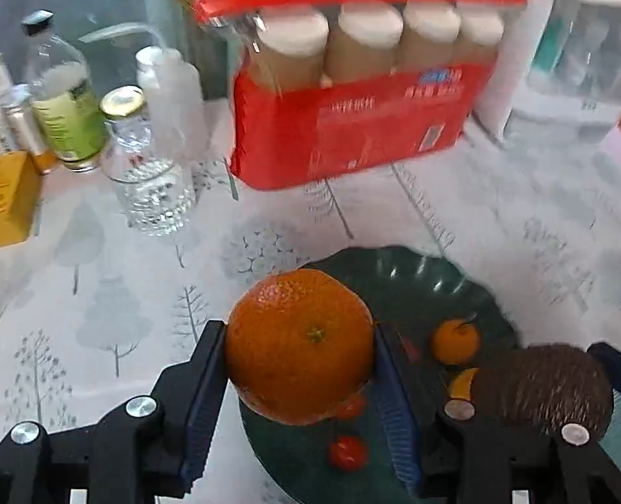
Need depth of the spot at (260, 437) from the camera. (in m) 0.270
Need depth of the green plate at pixel (427, 273) from the camera. (in m) 0.356
Need depth of the orange at pixel (300, 344) from the camera. (in m) 0.101
Need depth of the spot at (32, 86) from the camera. (in m) 0.322
Need depth of the spot at (191, 71) from the camera. (in m) 0.372
Need depth of the spot at (409, 176) from the camera. (in m) 0.450
